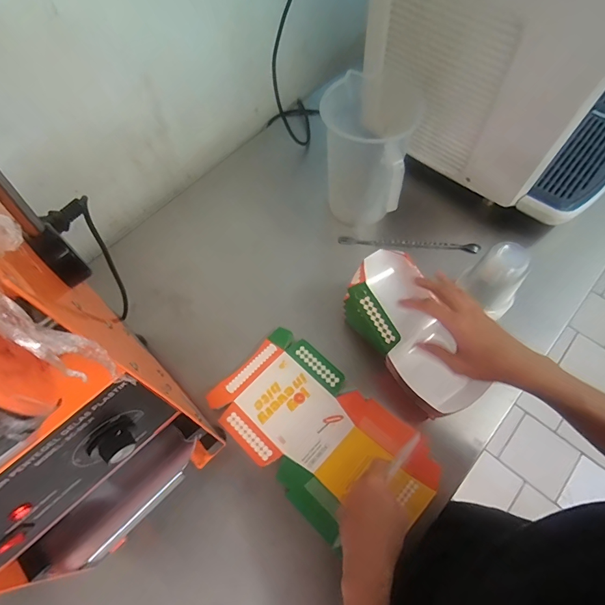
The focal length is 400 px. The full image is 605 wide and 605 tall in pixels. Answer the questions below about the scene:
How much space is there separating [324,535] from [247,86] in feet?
2.793

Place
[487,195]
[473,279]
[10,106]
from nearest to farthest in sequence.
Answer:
1. [10,106]
2. [473,279]
3. [487,195]

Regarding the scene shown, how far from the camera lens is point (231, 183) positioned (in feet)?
2.985

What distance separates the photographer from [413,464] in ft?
1.830

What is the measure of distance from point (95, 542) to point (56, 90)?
1.919 feet

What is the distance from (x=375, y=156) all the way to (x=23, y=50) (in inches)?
19.04

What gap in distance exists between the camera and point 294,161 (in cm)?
88.8

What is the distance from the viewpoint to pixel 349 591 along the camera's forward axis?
385 mm

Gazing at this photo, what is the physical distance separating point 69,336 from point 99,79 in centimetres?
57.3

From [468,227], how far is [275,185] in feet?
1.399

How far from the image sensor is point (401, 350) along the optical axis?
0.552 meters

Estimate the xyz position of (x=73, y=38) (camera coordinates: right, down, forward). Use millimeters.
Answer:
(-308, -354, 543)

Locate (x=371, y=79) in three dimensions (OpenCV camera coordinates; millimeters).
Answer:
(120, -389, 706)

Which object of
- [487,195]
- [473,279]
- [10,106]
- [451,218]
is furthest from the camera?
[451,218]

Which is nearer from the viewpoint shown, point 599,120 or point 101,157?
point 101,157

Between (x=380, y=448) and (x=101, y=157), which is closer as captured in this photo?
(x=380, y=448)

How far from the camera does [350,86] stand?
2.157ft

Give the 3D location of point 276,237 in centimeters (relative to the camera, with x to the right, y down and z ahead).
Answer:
(-6.3, -15.5, 97.0)

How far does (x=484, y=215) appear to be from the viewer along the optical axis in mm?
790

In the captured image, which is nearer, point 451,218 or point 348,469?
point 348,469

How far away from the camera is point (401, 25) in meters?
0.617

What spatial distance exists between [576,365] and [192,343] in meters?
1.468

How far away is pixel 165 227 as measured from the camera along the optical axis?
88.2 cm
